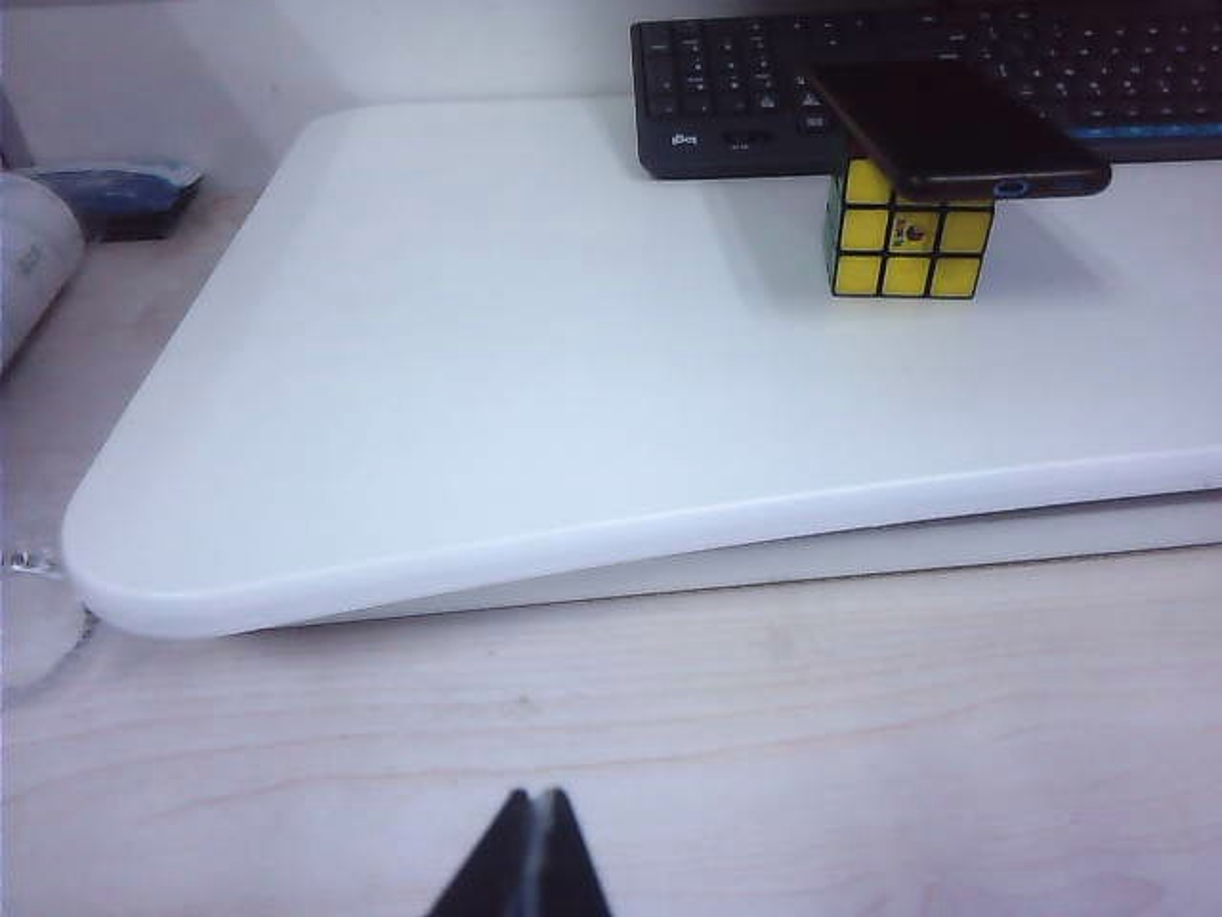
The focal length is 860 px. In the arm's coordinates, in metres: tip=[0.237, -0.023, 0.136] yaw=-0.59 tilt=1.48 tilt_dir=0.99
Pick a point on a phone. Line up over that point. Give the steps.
Phone: pixel (940, 128)
Where the gripper would land: below the picture
Error right in the picture ≈ 0.120 m
Error up in the picture ≈ 0.280 m
Picture right, in the arm's axes = (cos(yaw), sin(yaw)) = (cos(-0.59), sin(-0.59)) = (0.831, -0.556)
Picture up, in the arm's axes = (-sin(yaw), cos(yaw)) = (0.556, 0.831)
Move = error right × picture right + error up × picture up = 0.120 × (0.831, -0.556) + 0.280 × (0.556, 0.831) = (0.255, 0.166) m
New position = tip + move = (0.237, -0.023) + (0.255, 0.166) = (0.492, 0.143) m
Length of the move = √(0.255² + 0.166²) = 0.304 m
Lined up to begin with (within 0.02 m)? 0.304 ≥ 0.02, so no
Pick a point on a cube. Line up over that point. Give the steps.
Cube: pixel (888, 247)
Where the gripper would land: below the picture
Error right in the picture ≈ 0.109 m
Error up in the picture ≈ 0.283 m
Picture right, in the arm's axes = (cos(yaw), sin(yaw)) = (cos(-0.59), sin(-0.59)) = (0.831, -0.556)
Picture up, in the arm's axes = (-sin(yaw), cos(yaw)) = (0.556, 0.831)
Move = error right × picture right + error up × picture up = 0.109 × (0.831, -0.556) + 0.283 × (0.556, 0.831) = (0.248, 0.175) m
New position = tip + move = (0.237, -0.023) + (0.248, 0.175) = (0.485, 0.152) m
Length of the move = √(0.248² + 0.175²) = 0.304 m
Lined up to begin with (within 0.02 m)? 0.304 ≥ 0.02, so no
